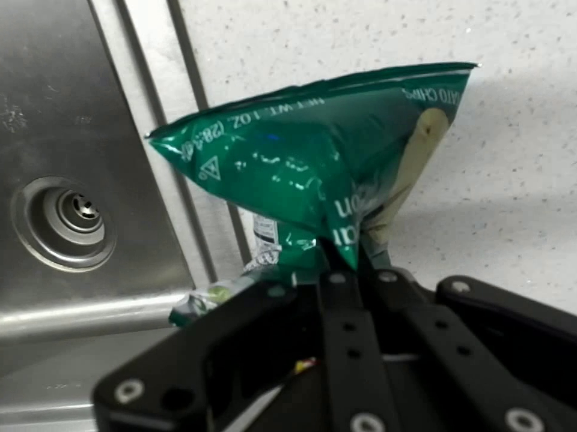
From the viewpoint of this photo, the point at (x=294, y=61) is 25.5 cm away.
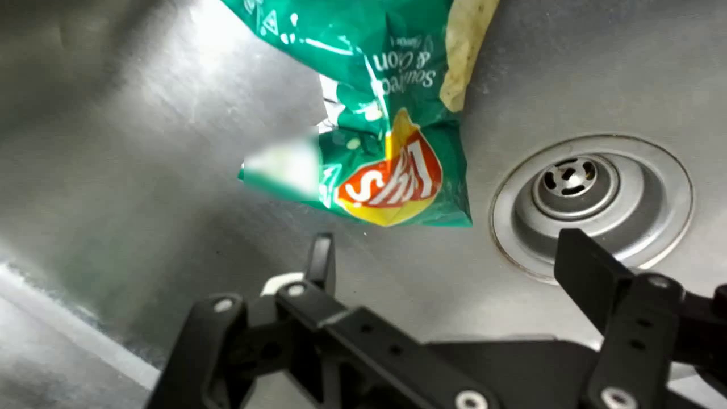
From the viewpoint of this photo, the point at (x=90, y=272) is 19.3 cm away.
